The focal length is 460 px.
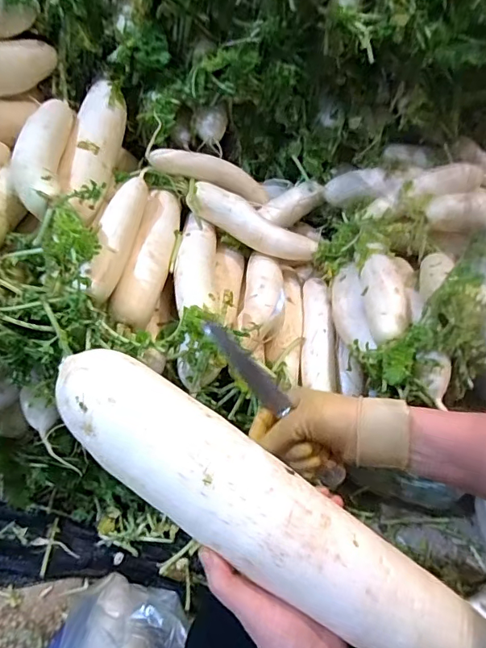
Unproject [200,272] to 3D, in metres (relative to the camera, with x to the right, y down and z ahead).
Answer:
(-0.066, -0.080, 0.705)

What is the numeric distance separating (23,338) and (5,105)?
16.13 inches

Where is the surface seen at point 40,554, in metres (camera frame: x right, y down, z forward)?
(-0.368, 0.419, 0.835)

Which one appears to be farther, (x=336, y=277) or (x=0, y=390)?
(x=336, y=277)

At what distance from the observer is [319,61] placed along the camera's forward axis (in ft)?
2.69

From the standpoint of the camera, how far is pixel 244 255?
2.860 feet

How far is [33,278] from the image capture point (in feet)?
2.09

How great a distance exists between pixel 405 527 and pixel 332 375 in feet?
1.15

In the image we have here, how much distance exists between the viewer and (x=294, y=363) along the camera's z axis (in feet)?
2.52

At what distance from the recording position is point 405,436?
40.5 centimetres

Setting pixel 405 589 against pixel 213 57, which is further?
pixel 213 57

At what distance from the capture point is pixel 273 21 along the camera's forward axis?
2.457 feet

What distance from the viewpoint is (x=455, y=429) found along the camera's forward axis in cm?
40.5

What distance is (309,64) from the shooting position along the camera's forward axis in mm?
841

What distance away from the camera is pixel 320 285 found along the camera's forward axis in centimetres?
85.1

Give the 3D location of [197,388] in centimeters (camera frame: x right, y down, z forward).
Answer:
(-6.8, 9.6, 67.6)

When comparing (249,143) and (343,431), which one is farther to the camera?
(249,143)

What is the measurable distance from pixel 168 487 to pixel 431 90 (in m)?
0.84

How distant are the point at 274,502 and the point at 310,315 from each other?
0.52m

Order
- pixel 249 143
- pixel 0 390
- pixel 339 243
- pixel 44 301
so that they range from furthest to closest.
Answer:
pixel 249 143 > pixel 339 243 > pixel 0 390 > pixel 44 301

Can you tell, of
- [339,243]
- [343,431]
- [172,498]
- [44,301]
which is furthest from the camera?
[339,243]

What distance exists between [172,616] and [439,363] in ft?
1.62

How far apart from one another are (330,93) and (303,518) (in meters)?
0.81
